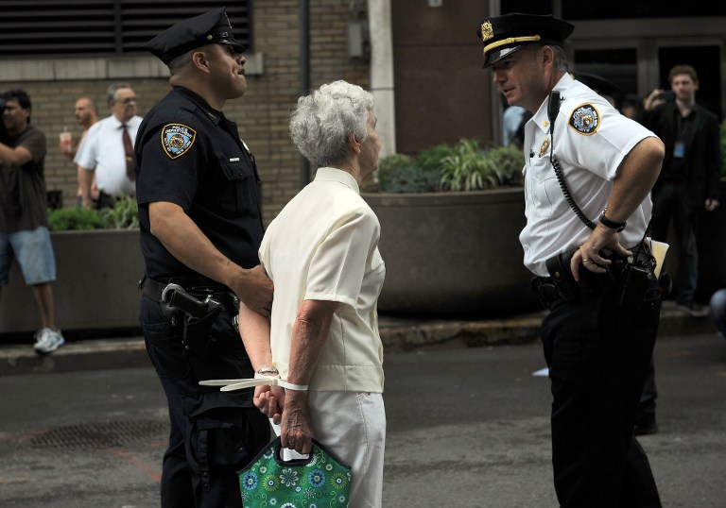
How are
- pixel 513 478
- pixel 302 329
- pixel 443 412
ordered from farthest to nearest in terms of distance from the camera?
pixel 443 412, pixel 513 478, pixel 302 329

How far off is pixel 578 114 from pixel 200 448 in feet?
5.43

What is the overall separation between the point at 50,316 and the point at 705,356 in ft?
15.5

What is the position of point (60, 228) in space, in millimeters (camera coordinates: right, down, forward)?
(-2307, -199, 9156)

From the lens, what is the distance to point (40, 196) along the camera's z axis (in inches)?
346

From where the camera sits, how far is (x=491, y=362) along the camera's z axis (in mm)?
8539

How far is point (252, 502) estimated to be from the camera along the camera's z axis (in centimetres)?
323

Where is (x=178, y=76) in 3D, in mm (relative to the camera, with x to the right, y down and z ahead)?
(-646, -620, 4191)

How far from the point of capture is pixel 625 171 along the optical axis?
3.87 metres

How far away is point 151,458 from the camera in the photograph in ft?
20.6

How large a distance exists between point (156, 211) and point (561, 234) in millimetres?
1368

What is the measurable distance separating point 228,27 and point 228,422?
4.55 feet

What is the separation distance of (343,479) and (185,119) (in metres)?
1.42

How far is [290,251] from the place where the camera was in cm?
338

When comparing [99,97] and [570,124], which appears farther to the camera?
[99,97]

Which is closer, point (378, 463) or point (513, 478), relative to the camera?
point (378, 463)

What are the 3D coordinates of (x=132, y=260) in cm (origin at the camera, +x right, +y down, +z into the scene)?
(-174, 5, 905)

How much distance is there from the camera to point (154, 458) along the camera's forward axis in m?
6.29

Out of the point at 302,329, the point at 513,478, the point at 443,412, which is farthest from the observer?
the point at 443,412

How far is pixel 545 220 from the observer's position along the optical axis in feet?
13.6

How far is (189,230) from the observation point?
3850 mm

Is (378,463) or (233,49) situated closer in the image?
(378,463)

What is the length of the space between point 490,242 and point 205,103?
5.27 meters
